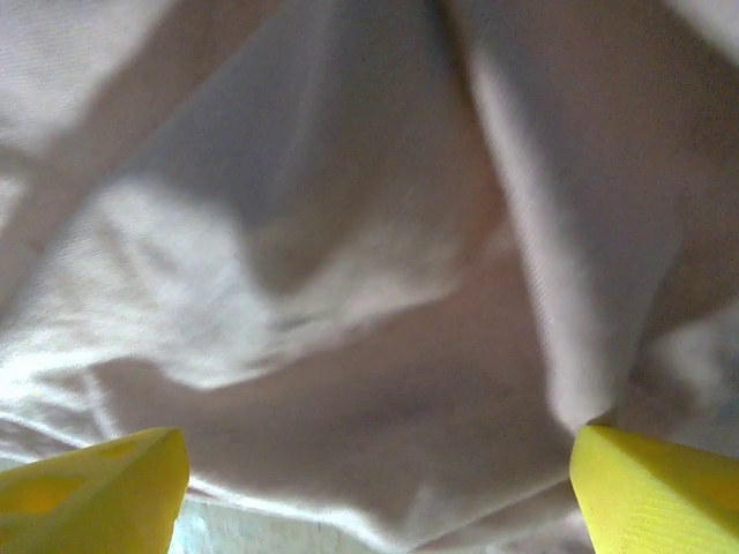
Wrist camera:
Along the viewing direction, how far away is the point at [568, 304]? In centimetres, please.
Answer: 8.9 centimetres
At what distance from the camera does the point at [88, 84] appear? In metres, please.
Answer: 0.110 metres
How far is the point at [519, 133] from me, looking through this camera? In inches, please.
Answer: 3.2 inches
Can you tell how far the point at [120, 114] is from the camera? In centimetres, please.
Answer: 11.2 centimetres
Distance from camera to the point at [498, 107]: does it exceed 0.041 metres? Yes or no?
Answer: Yes
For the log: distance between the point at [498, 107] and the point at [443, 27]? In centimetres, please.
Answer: 1.9 centimetres
